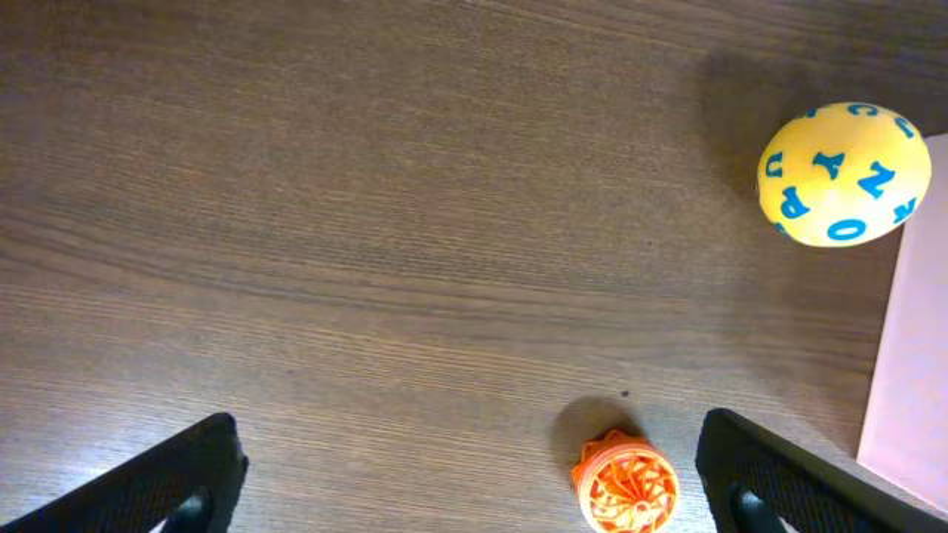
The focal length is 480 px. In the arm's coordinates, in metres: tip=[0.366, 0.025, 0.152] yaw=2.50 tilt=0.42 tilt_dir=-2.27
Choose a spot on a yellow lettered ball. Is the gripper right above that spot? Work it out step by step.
Yellow lettered ball: at (845, 171)
Where the gripper would land: (464, 317)
Gap right in the picture ≈ 0.159 m
Gap up in the picture ≈ 0.073 m
Picture right, in the arm's axes = (cos(yaw), sin(yaw)) = (cos(2.50), sin(2.50)) = (-0.801, 0.598)
Picture up, in the arm's axes = (-sin(yaw), cos(yaw)) = (-0.598, -0.801)
Move = gap right * picture right + gap up * picture up = 0.159 * (-0.801, 0.598) + 0.073 * (-0.598, -0.801) = (-0.171, 0.037) m
New position = tip + move = (0.366, 0.025) + (-0.171, 0.037) = (0.195, 0.062) m
Distance to move = sqrt((-0.171)^2 + 0.037^2) = 0.175 m
Lined up (within 0.02 m)? 0.175 >= 0.02, so no
